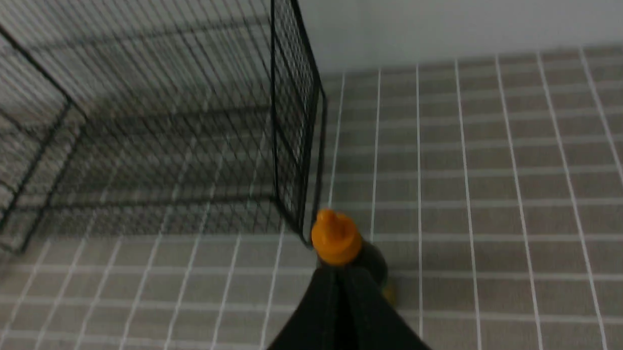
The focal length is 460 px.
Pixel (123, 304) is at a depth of 19 inches.
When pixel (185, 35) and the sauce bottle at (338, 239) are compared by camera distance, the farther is pixel (185, 35).
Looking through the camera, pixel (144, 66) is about 25 inches away.
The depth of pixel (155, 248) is 20 inches.
